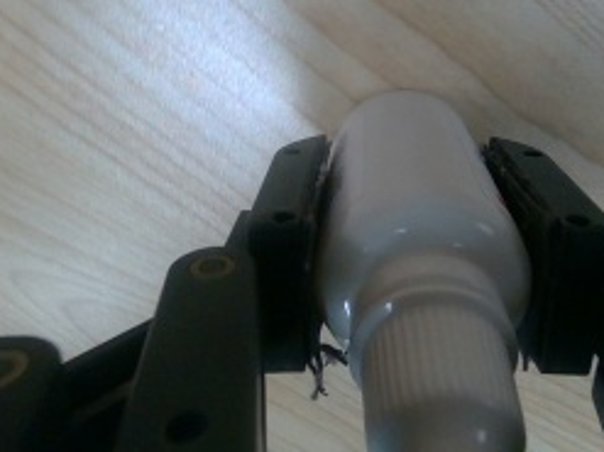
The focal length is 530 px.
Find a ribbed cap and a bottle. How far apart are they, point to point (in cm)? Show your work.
Ribbed cap: at (438, 387), depth ≈ 5.7 cm
Bottle: at (424, 267), depth ≈ 6.9 cm
Difference in the image plane ≈ 1.0 cm
Depth difference = 6.9 - 5.7 = 1.2 cm
Straight-line distance = √(difference in the image plane² + depth difference²) = √(1.0² + 1.2²) = 1.6 cm
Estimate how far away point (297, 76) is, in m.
0.114
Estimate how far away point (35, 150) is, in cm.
12.2
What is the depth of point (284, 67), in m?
0.113
